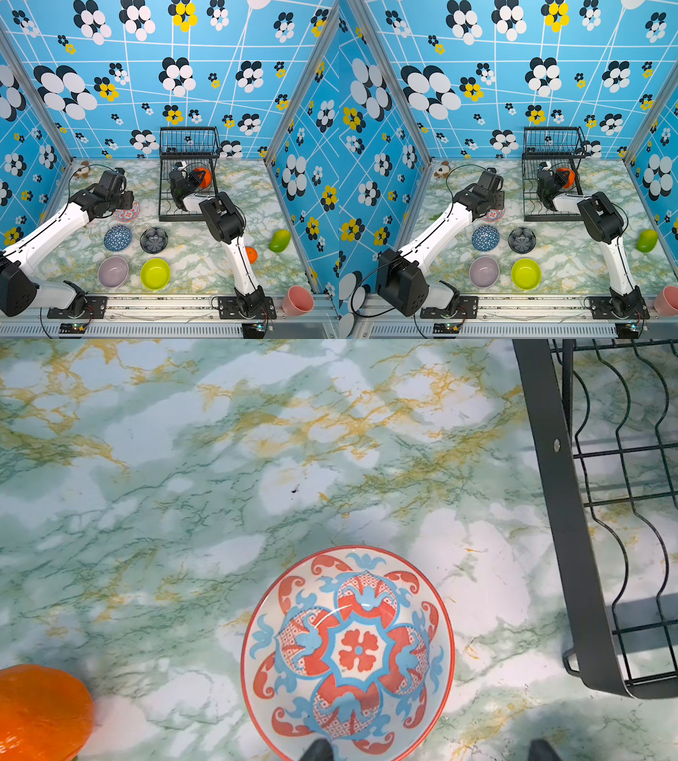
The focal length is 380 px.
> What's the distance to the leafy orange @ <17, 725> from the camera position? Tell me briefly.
It's roughly 25.3 cm from the lens.
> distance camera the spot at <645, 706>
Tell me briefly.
That's 24.4 cm.
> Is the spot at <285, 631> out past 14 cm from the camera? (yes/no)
Yes.
